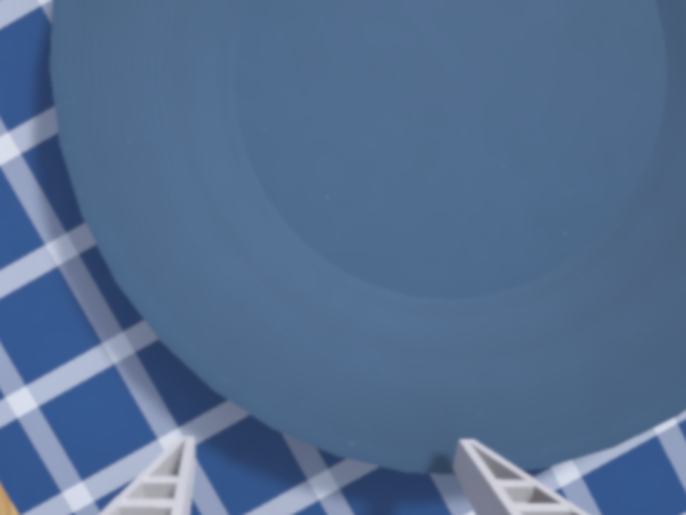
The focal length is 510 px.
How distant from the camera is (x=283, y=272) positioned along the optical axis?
131 mm

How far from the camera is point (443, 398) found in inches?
5.27

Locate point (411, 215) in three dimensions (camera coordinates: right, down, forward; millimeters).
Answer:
(17, -10, 143)

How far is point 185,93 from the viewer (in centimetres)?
12.6

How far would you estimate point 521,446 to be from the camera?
0.439 feet

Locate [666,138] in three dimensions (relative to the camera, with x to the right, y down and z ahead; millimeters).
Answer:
(82, -30, 157)

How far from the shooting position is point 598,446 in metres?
0.137

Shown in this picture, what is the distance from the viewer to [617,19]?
6.14 inches

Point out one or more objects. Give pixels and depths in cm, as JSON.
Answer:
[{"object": "plate", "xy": [458, 129], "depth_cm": 14.6}]

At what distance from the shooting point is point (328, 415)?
0.409 feet

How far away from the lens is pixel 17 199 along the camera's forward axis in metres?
0.125
